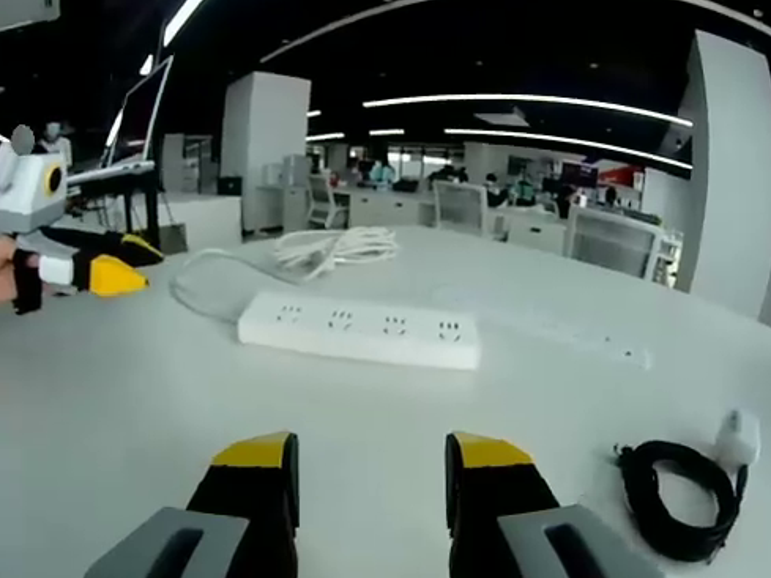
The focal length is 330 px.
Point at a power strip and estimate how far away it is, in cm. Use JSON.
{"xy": [360, 331], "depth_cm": 26.5}
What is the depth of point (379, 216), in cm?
266.3
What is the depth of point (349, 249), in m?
0.52
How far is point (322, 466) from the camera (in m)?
0.15
